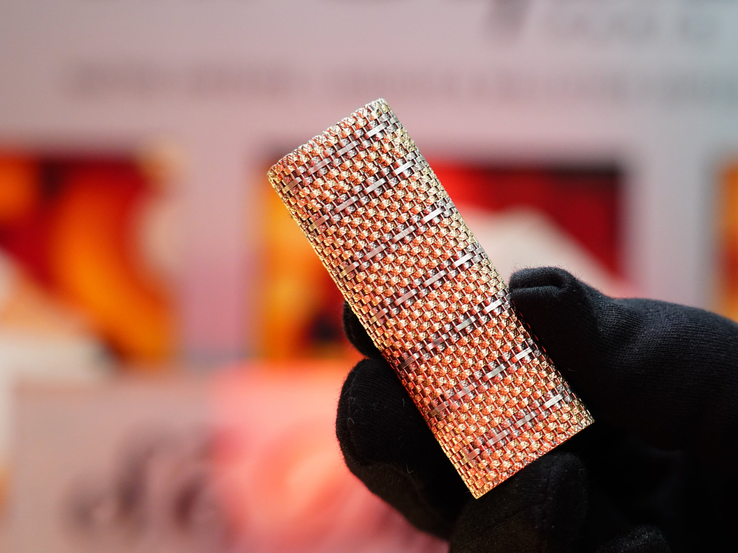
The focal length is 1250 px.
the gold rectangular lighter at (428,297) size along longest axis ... 6.7 centimeters
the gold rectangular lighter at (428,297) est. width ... 2.4 centimeters
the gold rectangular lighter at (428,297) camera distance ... 21.5 centimeters
